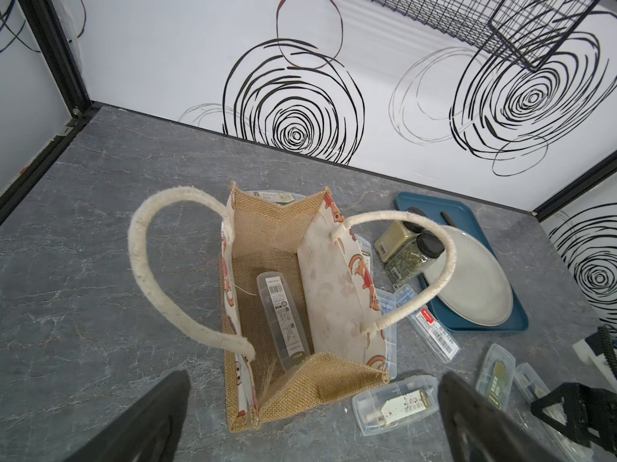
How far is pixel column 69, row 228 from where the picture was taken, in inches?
Maybe 14.4 inches.
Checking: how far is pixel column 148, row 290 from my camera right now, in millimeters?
It's 163 millimeters away.
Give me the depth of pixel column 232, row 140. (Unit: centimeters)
Looks like 55.8 centimeters.
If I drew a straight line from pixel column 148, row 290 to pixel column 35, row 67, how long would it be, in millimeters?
I get 534 millimeters.
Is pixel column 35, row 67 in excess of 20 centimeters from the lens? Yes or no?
yes
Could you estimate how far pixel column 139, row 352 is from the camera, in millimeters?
It's roughly 308 millimeters from the lens.
